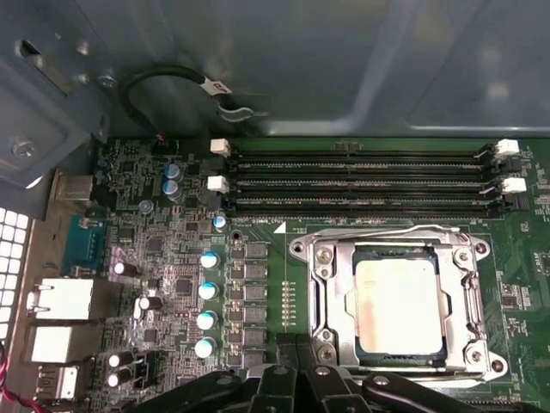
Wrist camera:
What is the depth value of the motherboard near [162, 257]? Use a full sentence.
The distance between the lens and the motherboard near [162, 257] is 7 in.

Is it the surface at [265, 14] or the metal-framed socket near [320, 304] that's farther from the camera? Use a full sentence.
From the camera's viewpoint, the farther of the surface at [265, 14] and the metal-framed socket near [320, 304] is the metal-framed socket near [320, 304].

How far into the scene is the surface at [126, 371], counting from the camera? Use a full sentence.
Measured from the camera, the surface at [126, 371] is 6 in away.

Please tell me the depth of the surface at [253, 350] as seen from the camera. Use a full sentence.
In camera coordinates, the surface at [253, 350] has a depth of 6 in.

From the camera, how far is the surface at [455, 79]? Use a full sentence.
The surface at [455, 79] has a depth from the camera of 6 in.

